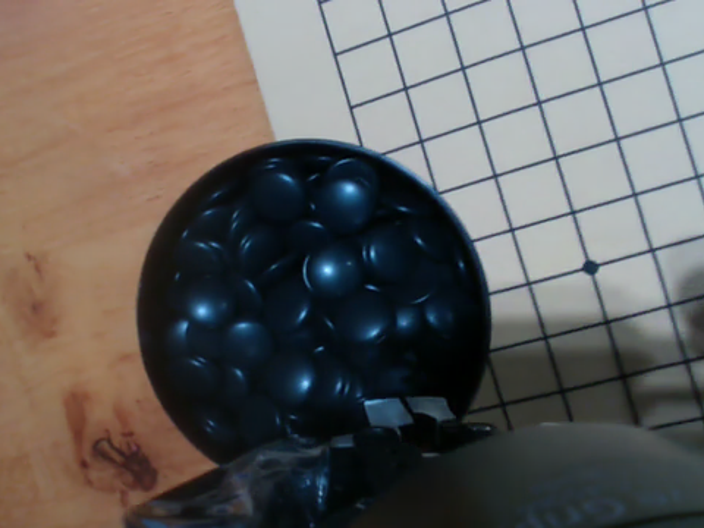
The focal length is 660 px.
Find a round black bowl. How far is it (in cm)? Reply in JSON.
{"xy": [314, 299], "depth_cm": 24.5}
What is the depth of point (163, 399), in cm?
24.8
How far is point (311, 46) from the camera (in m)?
0.279
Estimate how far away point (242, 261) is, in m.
0.247
